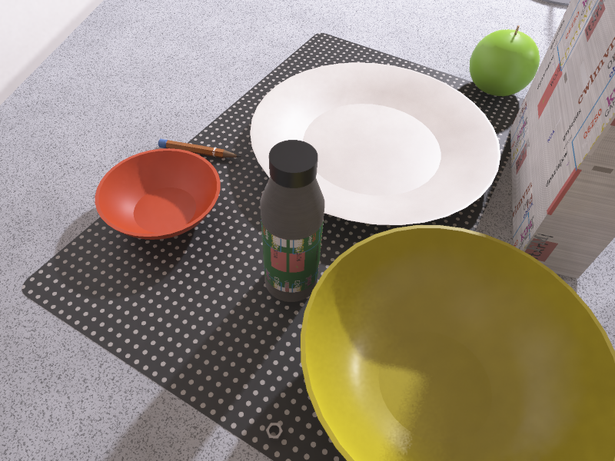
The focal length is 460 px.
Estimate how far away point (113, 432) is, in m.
0.308
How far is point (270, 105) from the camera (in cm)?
50.4
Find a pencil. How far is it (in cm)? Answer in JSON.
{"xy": [196, 149], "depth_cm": 47.6}
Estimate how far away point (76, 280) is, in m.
0.381
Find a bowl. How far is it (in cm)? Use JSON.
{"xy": [456, 353], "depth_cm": 34.8}
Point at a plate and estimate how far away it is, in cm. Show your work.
Pixel: (382, 140)
Edge pixels: (252, 123), (498, 164)
Span in the image = √((498 - 252)² + (164 - 123)²) = 249 px
Real span ≈ 25.0 cm
Distance from the camera = focal length × real span / span in the image = 460 × 25.0 / 249 = 46.2 cm
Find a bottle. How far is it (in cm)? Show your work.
Pixel: (292, 221)
Edge pixels: (261, 220), (323, 220)
Span in the image = 323 - 261 = 62 px
Real span ≈ 4.1 cm
Distance from the camera = focal length × real span / span in the image = 460 × 4.1 / 62 = 30.4 cm
